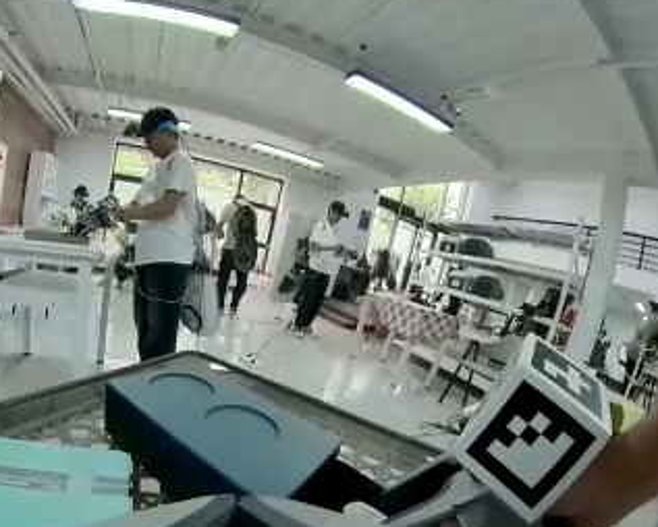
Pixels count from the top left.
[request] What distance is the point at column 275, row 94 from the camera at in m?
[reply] 3.76 m
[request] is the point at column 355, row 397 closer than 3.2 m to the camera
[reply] yes
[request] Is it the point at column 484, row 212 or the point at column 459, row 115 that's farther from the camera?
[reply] the point at column 484, row 212
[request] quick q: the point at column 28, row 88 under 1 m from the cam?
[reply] no
